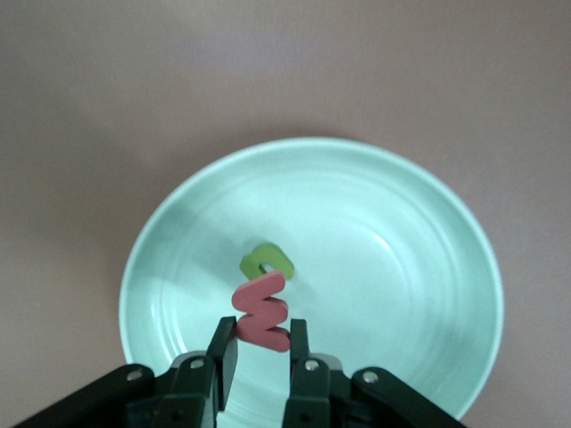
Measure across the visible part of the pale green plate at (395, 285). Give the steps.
Actual size: about 18.3 cm
Opposite edges: (136, 240), (501, 293)
Apparent size = sqrt((501 - 136)^2 + (293 - 240)^2) = 369 px
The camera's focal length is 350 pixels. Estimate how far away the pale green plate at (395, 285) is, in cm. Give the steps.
Depth = focal length * actual size / apparent size = 350 * 18.3 / 369 = 17.4 cm
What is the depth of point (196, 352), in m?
0.127
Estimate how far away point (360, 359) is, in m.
0.202
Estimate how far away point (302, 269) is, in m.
0.191
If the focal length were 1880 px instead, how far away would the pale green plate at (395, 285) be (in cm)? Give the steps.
Depth = focal length * actual size / apparent size = 1880 * 18.3 / 369 = 93.2 cm
